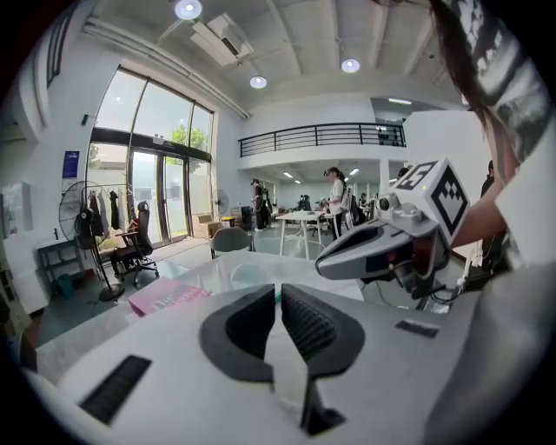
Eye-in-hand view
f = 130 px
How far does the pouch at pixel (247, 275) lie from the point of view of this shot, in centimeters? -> 41.6 centimeters
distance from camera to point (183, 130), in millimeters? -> 2831 millimeters
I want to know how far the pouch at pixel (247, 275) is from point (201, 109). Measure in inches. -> 211.3 inches
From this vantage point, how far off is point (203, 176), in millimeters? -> 3785 millimeters
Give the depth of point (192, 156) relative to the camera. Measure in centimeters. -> 323.7 centimeters
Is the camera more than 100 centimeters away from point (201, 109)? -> yes
